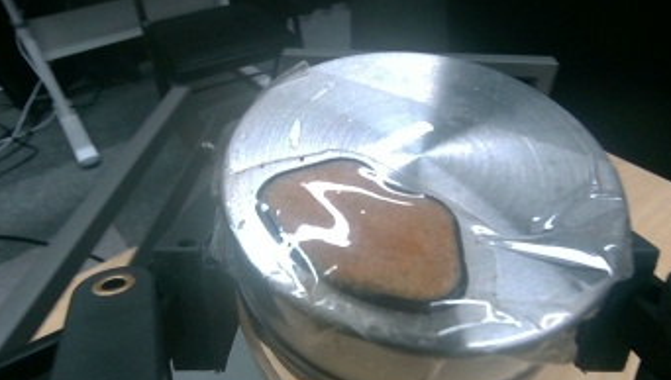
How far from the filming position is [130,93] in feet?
6.975

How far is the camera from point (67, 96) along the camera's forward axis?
2103 millimetres

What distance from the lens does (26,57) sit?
196.6cm

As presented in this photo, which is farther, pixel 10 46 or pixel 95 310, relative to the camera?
pixel 10 46

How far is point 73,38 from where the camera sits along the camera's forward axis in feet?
6.527

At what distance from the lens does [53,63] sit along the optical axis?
6.939 feet

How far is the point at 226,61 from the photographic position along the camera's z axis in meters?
1.681

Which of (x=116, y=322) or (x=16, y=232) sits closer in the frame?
(x=116, y=322)

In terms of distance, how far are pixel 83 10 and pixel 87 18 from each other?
0.034 meters

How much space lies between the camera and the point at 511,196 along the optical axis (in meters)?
0.073

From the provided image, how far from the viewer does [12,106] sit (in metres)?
2.077

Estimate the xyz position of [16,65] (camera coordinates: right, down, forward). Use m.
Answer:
(-1.520, -0.594, 2.077)

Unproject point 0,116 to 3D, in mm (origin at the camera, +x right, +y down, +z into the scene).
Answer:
(-1532, -336, 1992)

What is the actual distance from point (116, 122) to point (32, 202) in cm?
52.6

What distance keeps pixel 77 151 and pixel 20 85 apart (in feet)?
2.319

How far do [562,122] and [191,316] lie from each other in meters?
0.082
